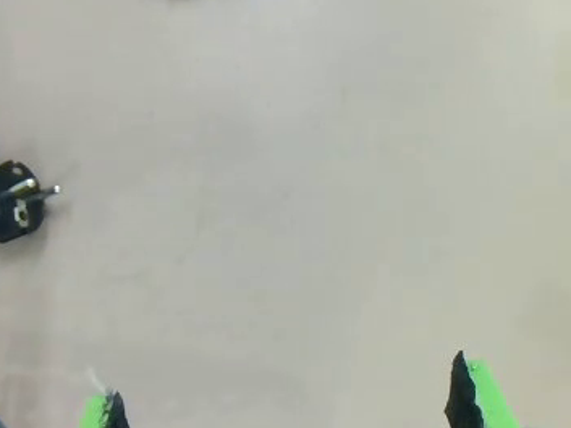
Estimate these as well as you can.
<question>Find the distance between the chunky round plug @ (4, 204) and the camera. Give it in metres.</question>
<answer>0.257m.</answer>
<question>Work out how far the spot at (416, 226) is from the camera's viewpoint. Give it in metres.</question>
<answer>0.289m.</answer>
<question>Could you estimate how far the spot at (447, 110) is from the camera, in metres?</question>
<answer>0.295m.</answer>
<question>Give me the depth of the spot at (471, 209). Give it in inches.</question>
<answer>11.4in.</answer>
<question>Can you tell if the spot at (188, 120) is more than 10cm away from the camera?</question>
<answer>Yes.</answer>
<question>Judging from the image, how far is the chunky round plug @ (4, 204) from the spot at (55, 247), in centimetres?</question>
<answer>4.0cm.</answer>
